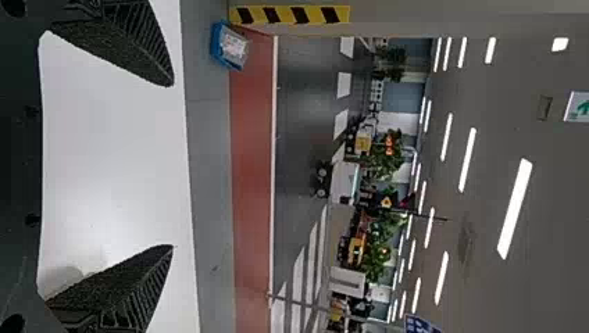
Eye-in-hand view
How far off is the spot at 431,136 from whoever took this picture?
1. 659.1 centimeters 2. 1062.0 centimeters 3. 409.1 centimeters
2
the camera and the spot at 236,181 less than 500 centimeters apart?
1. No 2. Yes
2
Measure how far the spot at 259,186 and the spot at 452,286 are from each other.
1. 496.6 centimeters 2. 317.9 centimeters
1
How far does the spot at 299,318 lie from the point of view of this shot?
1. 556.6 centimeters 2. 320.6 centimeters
1
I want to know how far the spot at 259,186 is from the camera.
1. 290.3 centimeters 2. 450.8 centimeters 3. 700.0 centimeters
1
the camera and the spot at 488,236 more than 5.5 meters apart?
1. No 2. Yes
1
